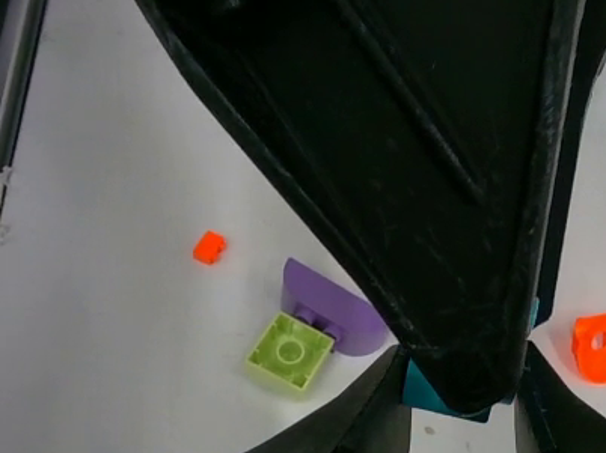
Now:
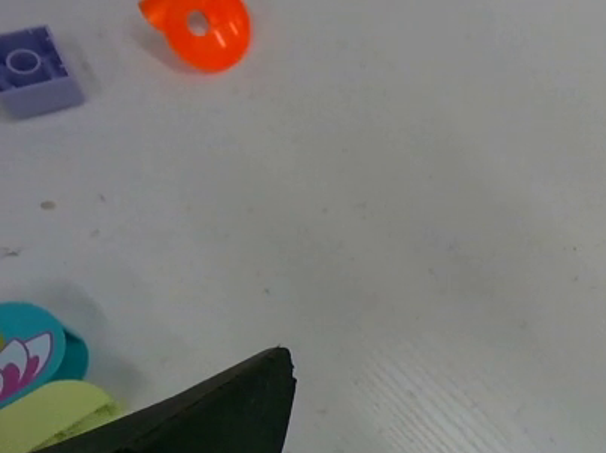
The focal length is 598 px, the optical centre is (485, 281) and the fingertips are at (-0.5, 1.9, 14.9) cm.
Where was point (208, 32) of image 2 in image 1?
[602, 350]
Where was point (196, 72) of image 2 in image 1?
[583, 378]
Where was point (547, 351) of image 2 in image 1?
out of view
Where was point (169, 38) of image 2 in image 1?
[578, 346]
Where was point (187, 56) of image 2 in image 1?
[583, 363]
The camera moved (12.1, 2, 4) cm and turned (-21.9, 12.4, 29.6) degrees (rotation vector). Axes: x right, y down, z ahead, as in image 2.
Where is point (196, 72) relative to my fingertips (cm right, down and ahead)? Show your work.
Same point in image 1: (583, 378)
Lens distortion: small
With the camera's turn undone = (583, 378) rotated by (21.9, -12.4, -29.6) degrees = (434, 127)
Disparity in x = 434 - 196 = 238 px
Pixels from centre = 434 - 485 = -51 px
Depth = (focal length * move right - pixels from centre * move ahead) / disparity = (598 * 12.1 - (-51) * 4) / 238 = (7235.8 - (-204)) / 238 = 7439.8 / 238 = 31.3 cm
Right of the camera ~ -15.3 cm
Down from the camera ~ -11.1 cm
From the fingertips = (right, down, depth) - fingertips = (-15.3, -11.1, 31.3) - (-0.5, 1.9, 14.9) = (-14.8, -13.0, 16.4) cm
Is that point where the fingertips would close? no
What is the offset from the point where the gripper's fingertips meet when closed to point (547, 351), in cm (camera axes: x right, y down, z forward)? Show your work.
Same point in image 1: out of view, so can't triangulate
Depth by eye ~ 32.9 cm
Right of the camera = (x - centre x) * depth / focal length = (547 - 485) * 32.9 / 598 = 3.4 cm
Down from the camera = (y - centre y) * depth / focal length = (351 - 281) * 32.9 / 598 = 3.9 cm
From the fingertips = (right, down, depth) - fingertips = (3.4, 3.9, 32.9) - (-0.5, 1.9, 14.9) = (3.9, 2.0, 18.0) cm
Is that point where the fingertips would close? no
